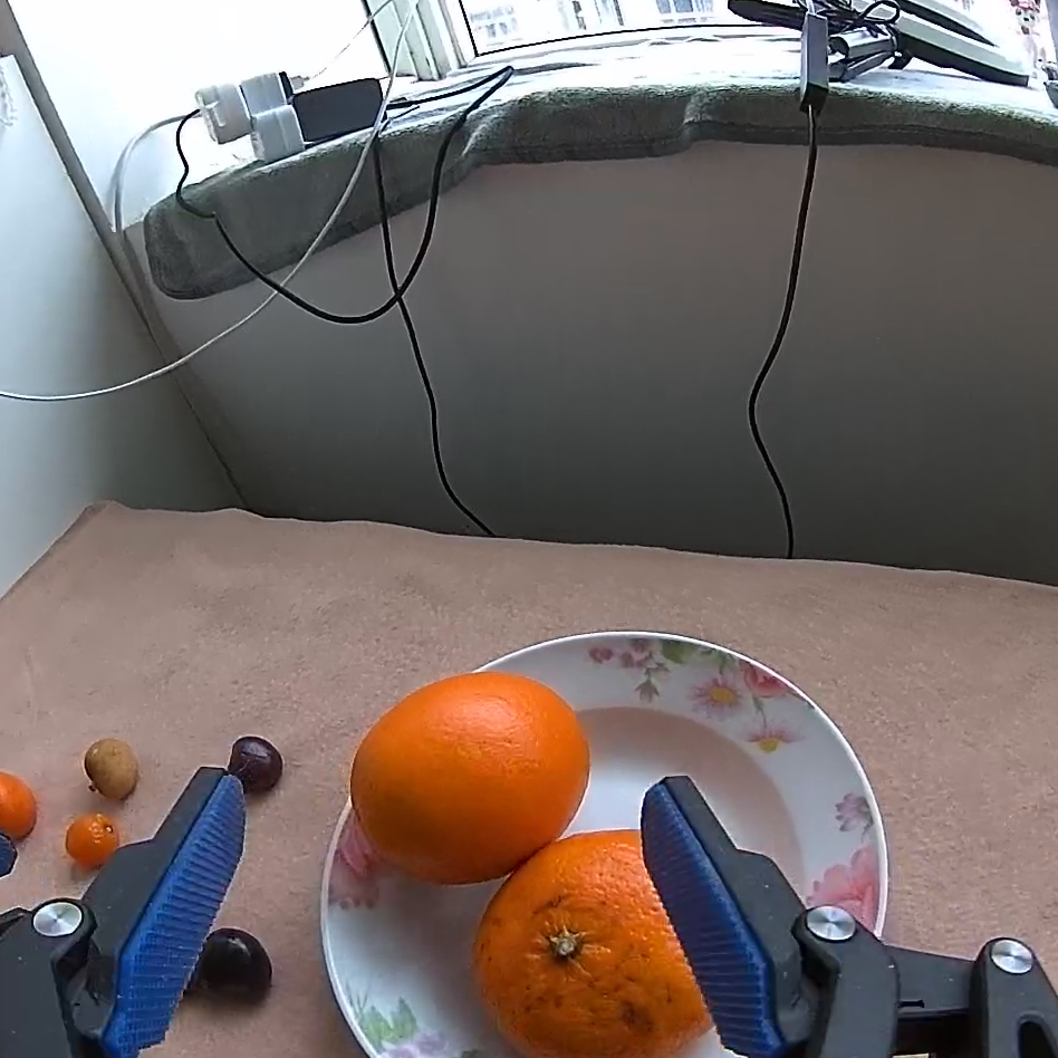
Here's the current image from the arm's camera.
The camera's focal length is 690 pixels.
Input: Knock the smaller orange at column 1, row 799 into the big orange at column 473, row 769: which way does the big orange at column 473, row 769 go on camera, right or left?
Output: right
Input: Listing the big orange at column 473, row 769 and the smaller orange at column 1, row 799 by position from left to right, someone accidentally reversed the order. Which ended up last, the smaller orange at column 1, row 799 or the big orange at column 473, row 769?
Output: the smaller orange
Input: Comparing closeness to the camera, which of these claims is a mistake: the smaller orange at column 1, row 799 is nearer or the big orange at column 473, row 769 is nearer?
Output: the smaller orange is nearer
